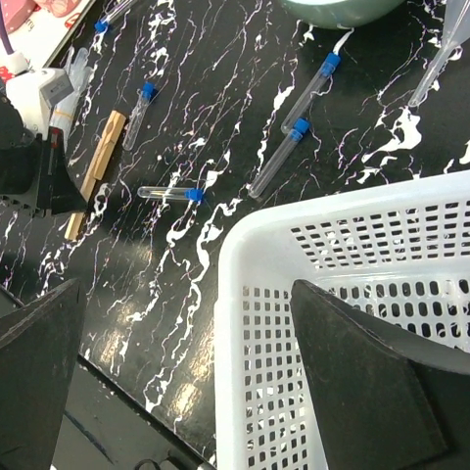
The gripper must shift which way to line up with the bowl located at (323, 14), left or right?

right

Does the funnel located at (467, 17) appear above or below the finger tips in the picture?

Above.

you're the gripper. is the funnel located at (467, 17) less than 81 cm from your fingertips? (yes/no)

Yes.

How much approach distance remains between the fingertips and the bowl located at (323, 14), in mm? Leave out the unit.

276

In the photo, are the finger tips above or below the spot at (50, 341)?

Above.

